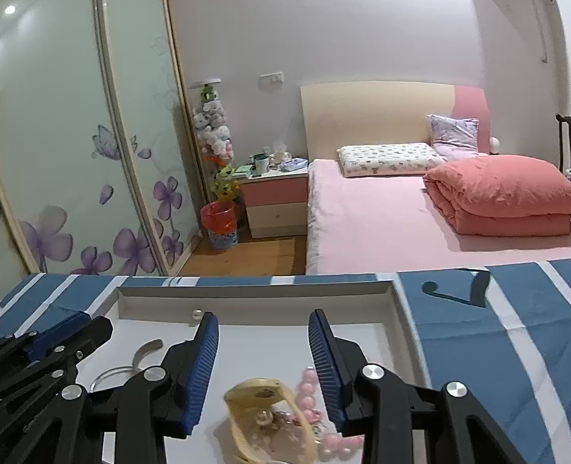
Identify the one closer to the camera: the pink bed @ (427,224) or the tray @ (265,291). the tray
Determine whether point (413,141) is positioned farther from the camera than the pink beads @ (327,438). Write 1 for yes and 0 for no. 1
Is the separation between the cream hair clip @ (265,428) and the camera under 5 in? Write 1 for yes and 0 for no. 0
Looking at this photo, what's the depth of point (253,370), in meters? 0.228 m
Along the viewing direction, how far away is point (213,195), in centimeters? 222.1 cm
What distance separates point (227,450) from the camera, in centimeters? 15.8 cm
